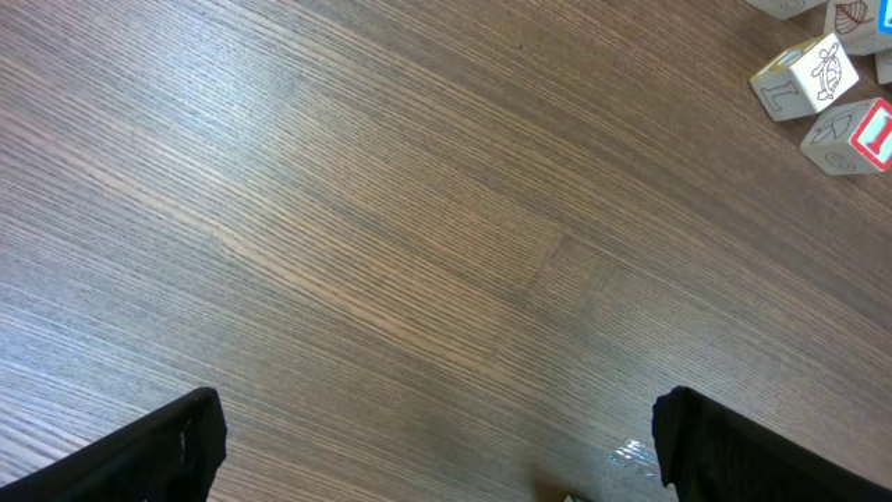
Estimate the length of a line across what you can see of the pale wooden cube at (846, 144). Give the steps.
Actual size ≈ 4.0 cm
Edge pixels: (844, 104), (849, 174)
Size in pixels = √((849 - 844)² + (174 - 104)²) = 70 px
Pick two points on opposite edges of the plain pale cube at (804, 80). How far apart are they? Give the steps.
Actual size ≈ 3.8 cm
Edge pixels: (787, 51), (822, 110)
Size in pixels = √((822 - 787)² + (110 - 51)²) = 69 px
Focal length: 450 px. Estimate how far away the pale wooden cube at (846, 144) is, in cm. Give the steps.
Distance from the camera = focal length × actual size / size in pixels = 450 × 4.0 / 70 = 25.7 cm
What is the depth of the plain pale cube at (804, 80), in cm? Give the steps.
Distance from the camera = focal length × actual size / size in pixels = 450 × 3.8 / 69 = 24.8 cm
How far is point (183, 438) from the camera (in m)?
0.081
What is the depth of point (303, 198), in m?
0.238
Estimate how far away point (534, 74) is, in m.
0.248
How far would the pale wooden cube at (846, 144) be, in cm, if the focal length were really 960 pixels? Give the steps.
Distance from the camera = focal length × actual size / size in pixels = 960 × 4.0 / 70 = 54.9 cm
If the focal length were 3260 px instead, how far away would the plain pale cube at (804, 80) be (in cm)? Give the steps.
Distance from the camera = focal length × actual size / size in pixels = 3260 × 3.8 / 69 = 179.5 cm
